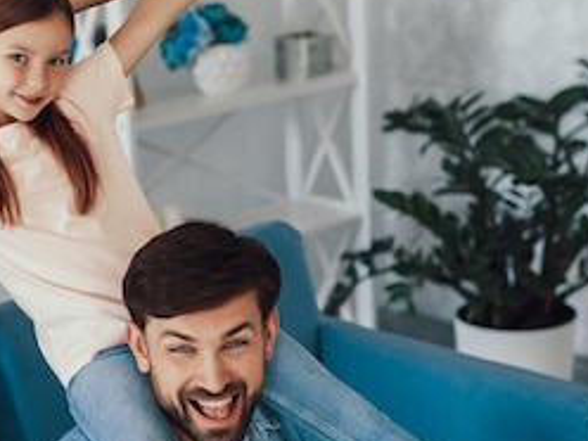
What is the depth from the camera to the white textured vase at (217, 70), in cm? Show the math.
Opposite edges: (191, 70), (252, 70)
True size across the view ≈ 14.7 cm
Apparent size = 252 - 191 = 61 px
Focal length ≈ 1890 px
Depth = focal length × true size / apparent size = 1890 × 14.7 / 61 = 455.5 cm
